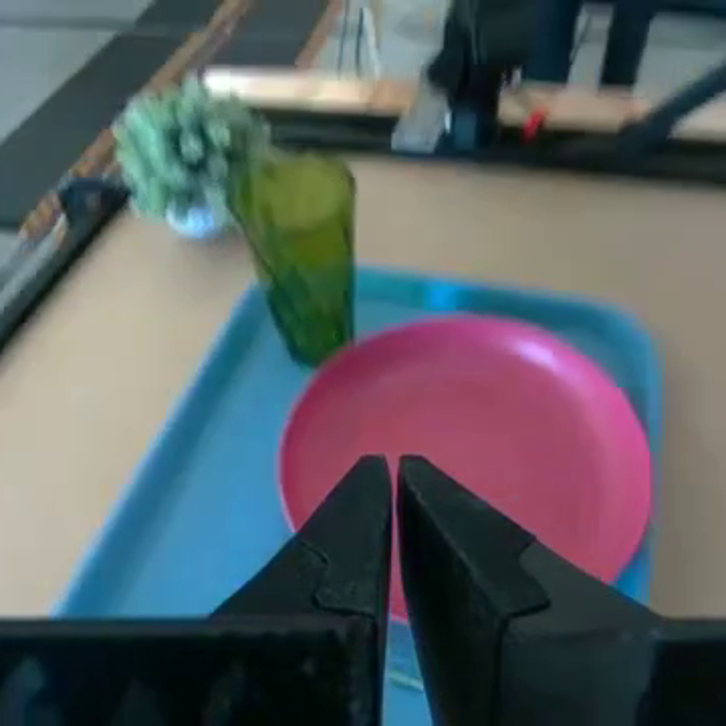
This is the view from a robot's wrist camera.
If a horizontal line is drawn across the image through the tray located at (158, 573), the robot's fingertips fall above it.
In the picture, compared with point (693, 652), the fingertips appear higher.
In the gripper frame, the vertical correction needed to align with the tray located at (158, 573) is 0.235 m down.
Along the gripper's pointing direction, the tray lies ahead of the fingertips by 0.283 m.
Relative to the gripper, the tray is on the left.
